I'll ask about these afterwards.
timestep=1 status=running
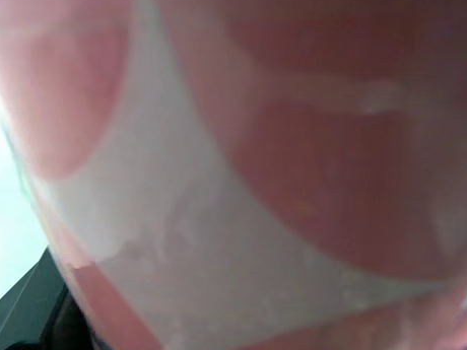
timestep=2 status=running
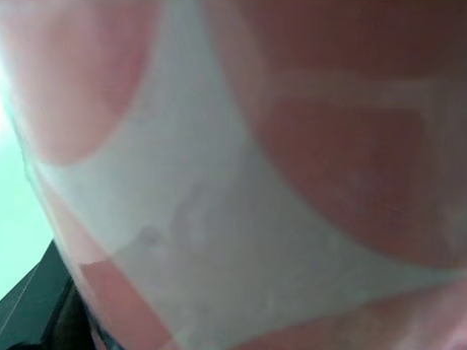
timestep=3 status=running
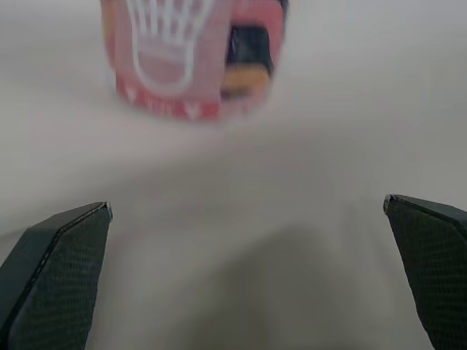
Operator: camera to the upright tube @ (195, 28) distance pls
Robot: 124 millimeters
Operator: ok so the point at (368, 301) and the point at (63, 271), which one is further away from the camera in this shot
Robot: the point at (368, 301)
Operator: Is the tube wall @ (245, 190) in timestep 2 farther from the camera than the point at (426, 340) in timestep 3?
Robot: no
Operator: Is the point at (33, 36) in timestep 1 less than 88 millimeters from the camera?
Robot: yes
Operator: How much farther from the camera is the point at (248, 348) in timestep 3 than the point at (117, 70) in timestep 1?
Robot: 50 millimeters
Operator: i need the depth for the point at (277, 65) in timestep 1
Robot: 38 millimeters
